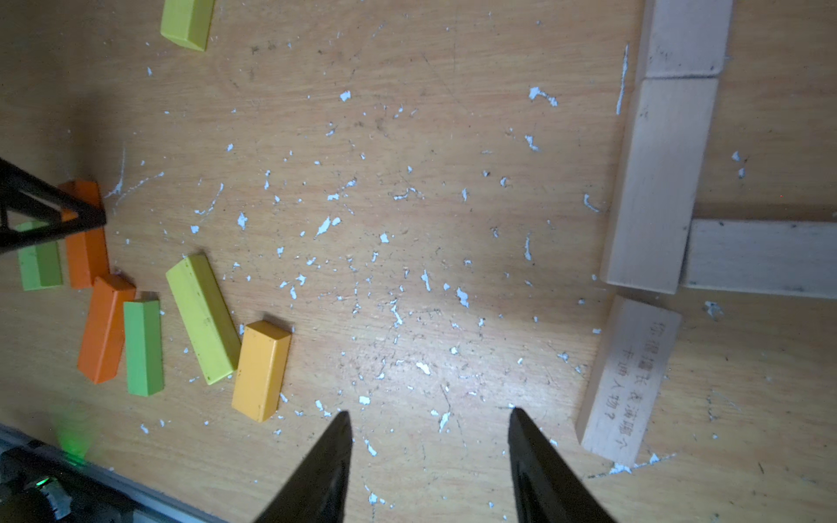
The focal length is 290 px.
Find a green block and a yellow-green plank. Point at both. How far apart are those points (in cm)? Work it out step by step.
Green block: at (144, 344), depth ~ 24.3 cm
Yellow-green plank: at (216, 344), depth ~ 21.6 cm
Gap in the image plane ~ 7.9 cm
Depth gap = 24.3 - 21.6 = 2.7 cm
Straight-line distance = sqrt(gap in the image plane**2 + depth gap**2) = sqrt(7.9**2 + 2.7**2) = 8.3 cm
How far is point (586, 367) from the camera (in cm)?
15.8
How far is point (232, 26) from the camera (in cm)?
21.5
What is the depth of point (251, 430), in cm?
23.0
